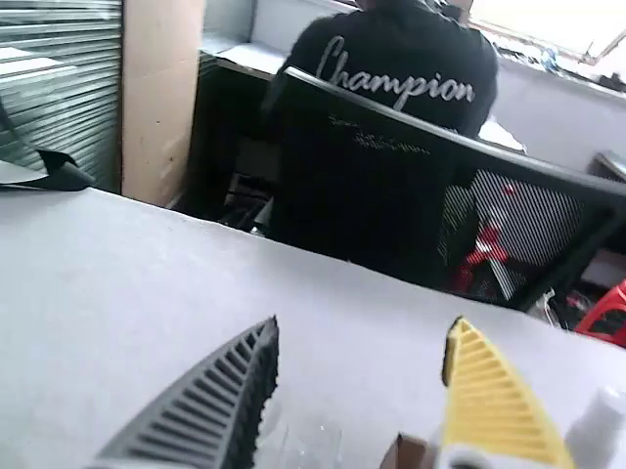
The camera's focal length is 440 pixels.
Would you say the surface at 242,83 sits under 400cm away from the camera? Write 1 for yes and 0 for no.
1
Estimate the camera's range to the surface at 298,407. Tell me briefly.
It's 34.4cm away.
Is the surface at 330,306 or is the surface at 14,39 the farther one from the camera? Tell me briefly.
The surface at 14,39 is farther.
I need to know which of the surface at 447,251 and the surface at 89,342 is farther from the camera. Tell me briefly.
The surface at 447,251 sits farther back.
